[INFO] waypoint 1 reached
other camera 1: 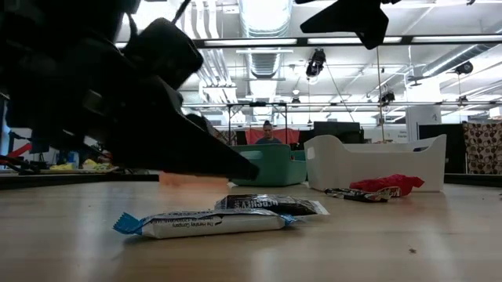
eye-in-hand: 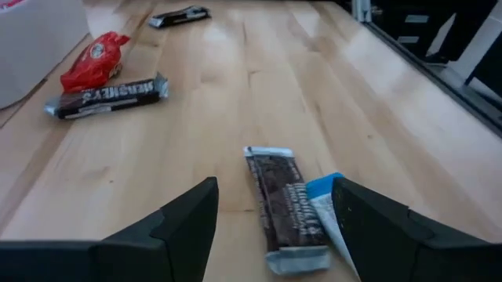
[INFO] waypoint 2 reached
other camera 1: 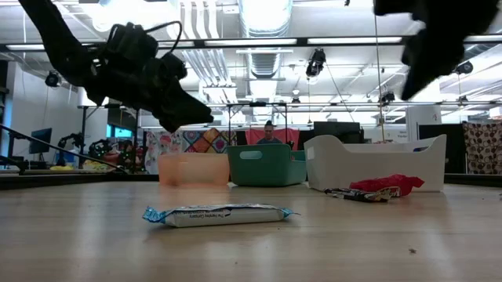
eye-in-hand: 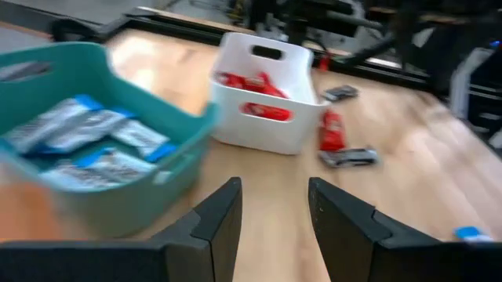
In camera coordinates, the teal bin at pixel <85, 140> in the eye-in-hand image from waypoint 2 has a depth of 25.1cm.
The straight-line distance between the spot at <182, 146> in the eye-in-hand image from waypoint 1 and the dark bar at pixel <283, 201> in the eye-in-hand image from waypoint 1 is 7.8cm.
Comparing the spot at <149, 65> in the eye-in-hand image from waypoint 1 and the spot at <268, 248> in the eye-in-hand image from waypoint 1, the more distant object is the spot at <149, 65> in the eye-in-hand image from waypoint 1.
